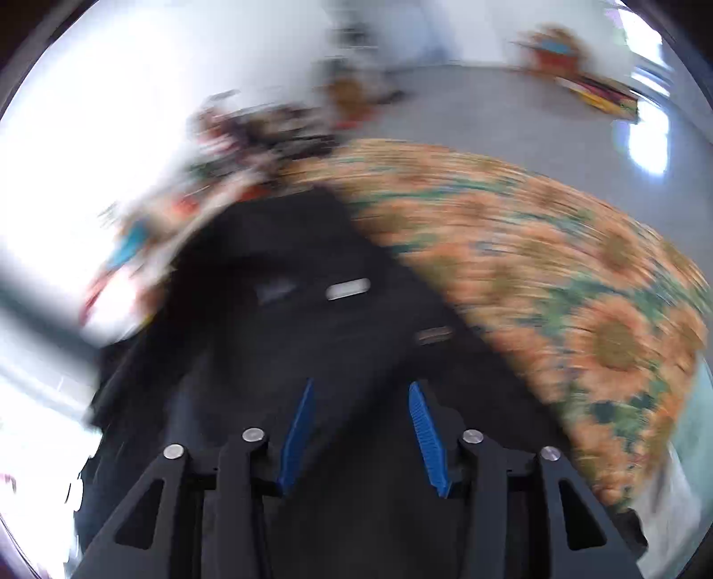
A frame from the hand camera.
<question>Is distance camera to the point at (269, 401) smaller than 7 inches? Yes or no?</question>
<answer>No</answer>
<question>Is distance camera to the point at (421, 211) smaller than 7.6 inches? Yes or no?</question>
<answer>No</answer>
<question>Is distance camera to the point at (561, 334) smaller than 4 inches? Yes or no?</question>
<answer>No</answer>
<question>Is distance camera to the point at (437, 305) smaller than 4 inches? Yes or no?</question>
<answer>No</answer>
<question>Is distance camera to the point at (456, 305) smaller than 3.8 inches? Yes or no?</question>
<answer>No</answer>
